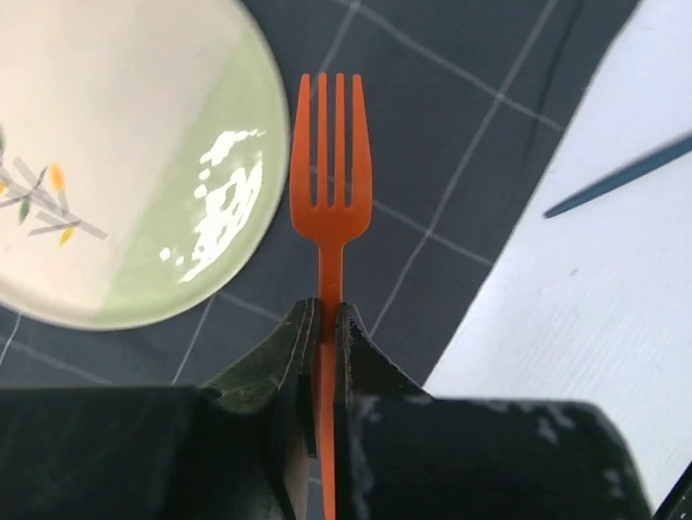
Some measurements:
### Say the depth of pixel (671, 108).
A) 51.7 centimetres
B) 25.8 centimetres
B

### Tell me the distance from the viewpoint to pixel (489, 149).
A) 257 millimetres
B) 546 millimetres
A

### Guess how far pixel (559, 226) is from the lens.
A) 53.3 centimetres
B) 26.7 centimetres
B

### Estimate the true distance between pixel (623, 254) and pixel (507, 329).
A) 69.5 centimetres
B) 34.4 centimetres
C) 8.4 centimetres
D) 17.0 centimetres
C

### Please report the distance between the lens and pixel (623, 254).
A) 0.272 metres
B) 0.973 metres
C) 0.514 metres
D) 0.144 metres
A

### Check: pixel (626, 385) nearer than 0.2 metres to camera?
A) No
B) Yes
A

